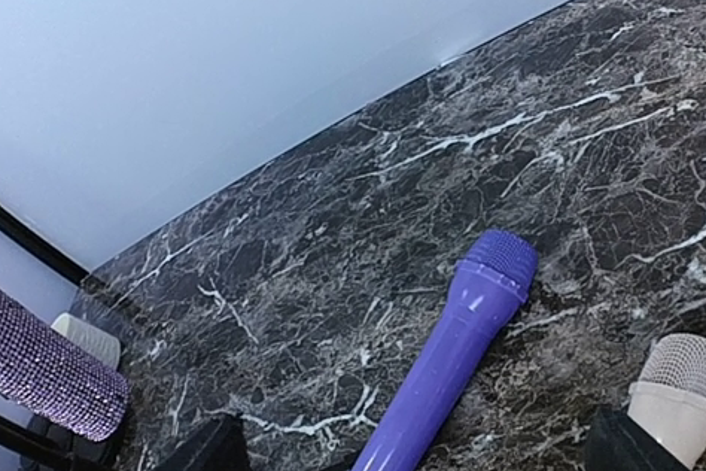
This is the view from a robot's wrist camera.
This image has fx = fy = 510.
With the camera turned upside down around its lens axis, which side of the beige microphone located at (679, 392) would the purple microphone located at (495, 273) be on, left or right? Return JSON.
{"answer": "right"}

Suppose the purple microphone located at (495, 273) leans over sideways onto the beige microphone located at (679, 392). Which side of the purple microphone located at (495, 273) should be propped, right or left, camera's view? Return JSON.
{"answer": "right"}

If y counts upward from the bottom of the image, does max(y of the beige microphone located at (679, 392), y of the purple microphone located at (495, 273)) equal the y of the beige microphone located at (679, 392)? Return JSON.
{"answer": "no"}

